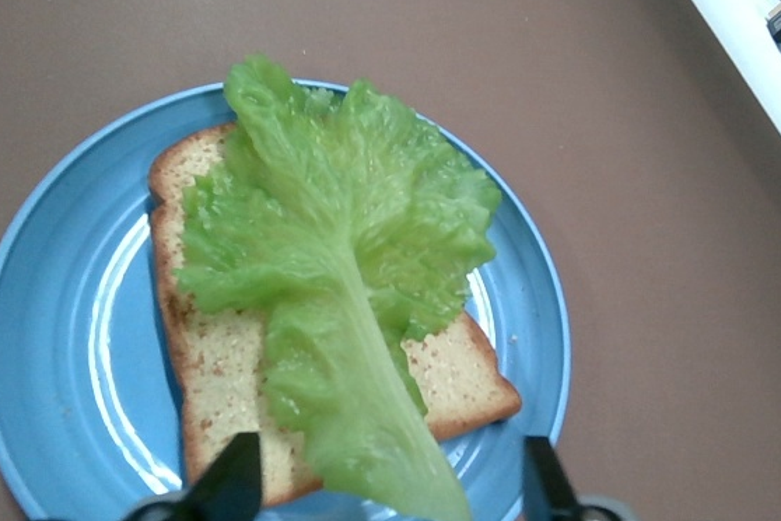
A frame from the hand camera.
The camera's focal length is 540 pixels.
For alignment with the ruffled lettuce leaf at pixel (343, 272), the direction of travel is left.
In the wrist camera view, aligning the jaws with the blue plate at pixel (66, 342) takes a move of eleven centimetres left and three centimetres up.
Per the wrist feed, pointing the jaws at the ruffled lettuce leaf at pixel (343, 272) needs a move up.
